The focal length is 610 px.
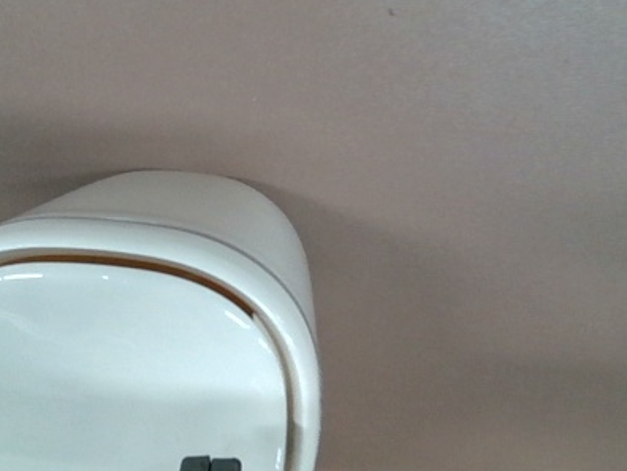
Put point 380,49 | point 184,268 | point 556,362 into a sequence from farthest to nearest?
1. point 556,362
2. point 380,49
3. point 184,268

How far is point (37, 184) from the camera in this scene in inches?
11.25

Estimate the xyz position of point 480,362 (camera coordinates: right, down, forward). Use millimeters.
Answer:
(84, 64, 314)

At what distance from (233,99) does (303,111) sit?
0.105 feet

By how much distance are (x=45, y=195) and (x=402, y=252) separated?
0.175 metres

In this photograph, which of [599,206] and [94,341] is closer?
[94,341]

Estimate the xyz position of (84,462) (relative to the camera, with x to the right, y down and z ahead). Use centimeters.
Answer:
(-6.8, 6.8, 17.3)

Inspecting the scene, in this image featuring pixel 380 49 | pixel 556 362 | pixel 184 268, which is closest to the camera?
pixel 184 268

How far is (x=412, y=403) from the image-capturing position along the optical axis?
32.0 centimetres

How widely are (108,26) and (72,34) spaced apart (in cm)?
1.7

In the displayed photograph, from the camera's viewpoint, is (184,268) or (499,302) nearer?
(184,268)

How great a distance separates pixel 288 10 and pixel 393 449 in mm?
227

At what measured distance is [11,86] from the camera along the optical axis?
27.3 cm

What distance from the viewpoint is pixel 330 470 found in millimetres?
331

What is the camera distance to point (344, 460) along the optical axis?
12.96 inches

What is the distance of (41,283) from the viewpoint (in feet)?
0.514

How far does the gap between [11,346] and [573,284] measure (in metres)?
0.252

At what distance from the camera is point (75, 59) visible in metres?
0.271

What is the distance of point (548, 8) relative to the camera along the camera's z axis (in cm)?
27.0

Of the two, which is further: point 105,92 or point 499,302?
point 499,302

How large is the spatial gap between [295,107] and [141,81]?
7.0cm

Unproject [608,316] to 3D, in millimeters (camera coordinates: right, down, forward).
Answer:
(143, 40, 308)

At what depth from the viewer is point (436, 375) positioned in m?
0.316
